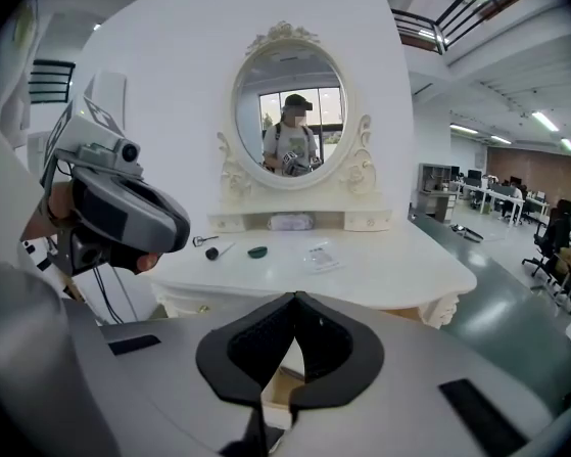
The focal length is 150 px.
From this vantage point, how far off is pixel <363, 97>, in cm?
41.0 cm.
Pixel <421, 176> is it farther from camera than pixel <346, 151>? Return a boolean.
True
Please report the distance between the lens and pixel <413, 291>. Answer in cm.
24.0 cm.
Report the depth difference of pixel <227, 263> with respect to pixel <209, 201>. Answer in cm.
-29.8 cm.
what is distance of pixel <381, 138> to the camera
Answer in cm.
46.4 cm.
